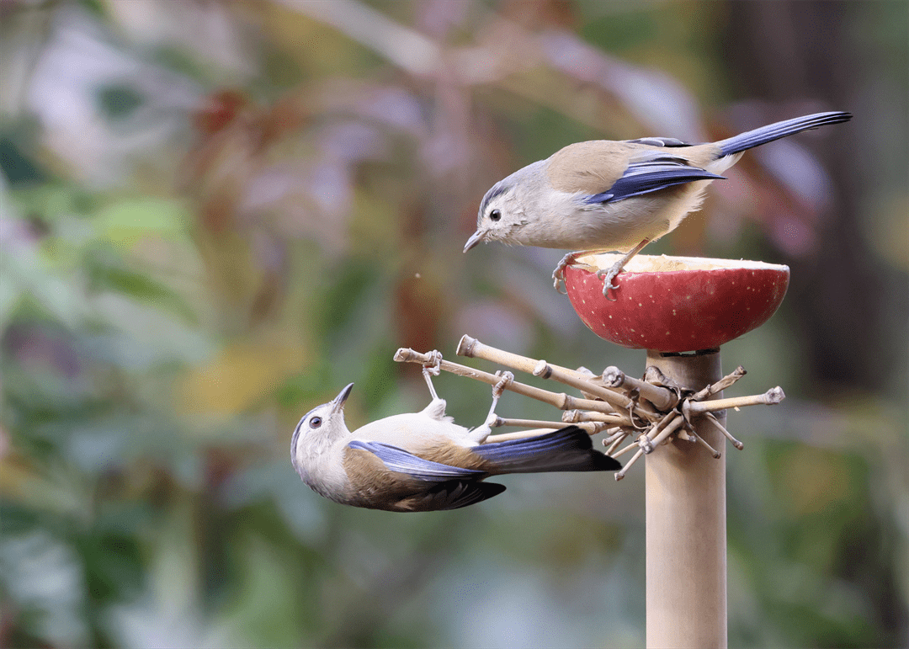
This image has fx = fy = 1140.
how long the halved apple at (677, 299) in real life
Measure in inches.
2.9 in
Can you estimate how wide the bird at (616, 193) actually is (inches)?
2.2 in
How big is the bamboo stick at (509, 385) along its longest side (inches)?
3.2 in
